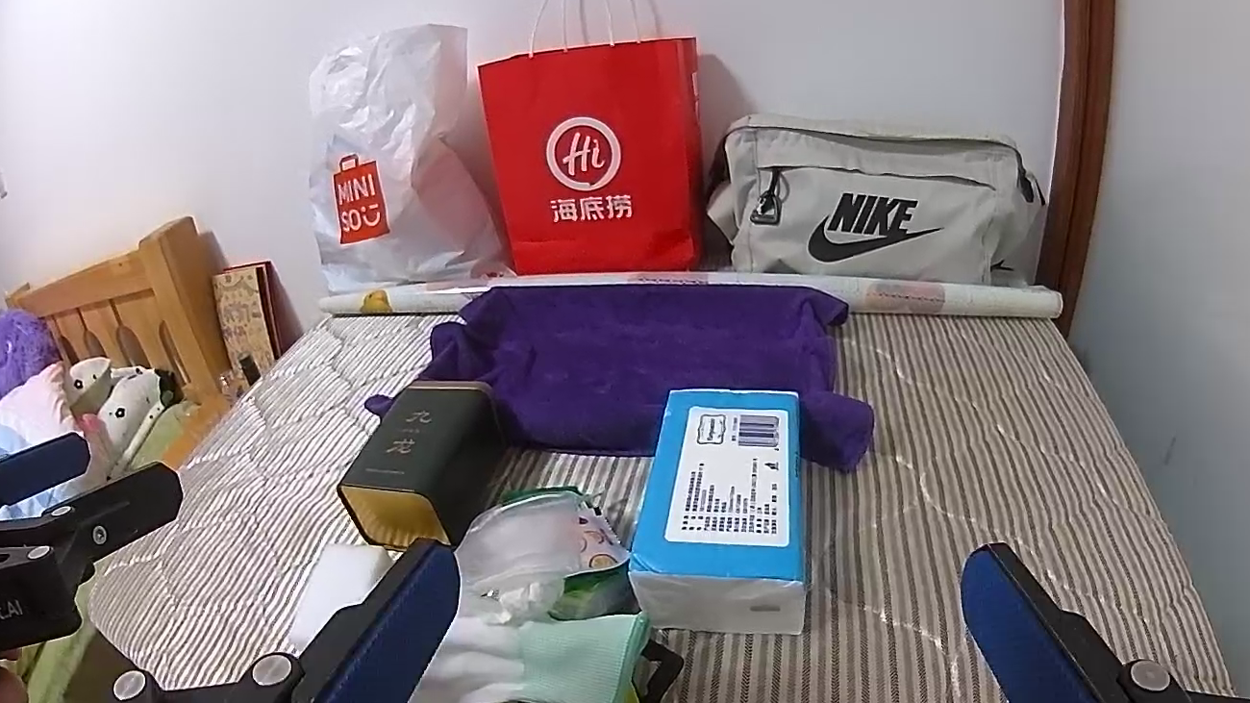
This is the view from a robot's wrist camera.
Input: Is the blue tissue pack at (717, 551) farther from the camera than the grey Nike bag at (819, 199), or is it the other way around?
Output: The grey Nike bag
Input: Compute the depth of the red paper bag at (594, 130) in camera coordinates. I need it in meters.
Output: 0.593 meters
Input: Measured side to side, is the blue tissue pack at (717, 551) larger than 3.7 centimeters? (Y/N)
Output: Y
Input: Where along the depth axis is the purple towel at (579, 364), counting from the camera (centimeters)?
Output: 53.5 centimeters
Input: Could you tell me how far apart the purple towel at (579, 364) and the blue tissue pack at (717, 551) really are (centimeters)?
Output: 29.1 centimeters
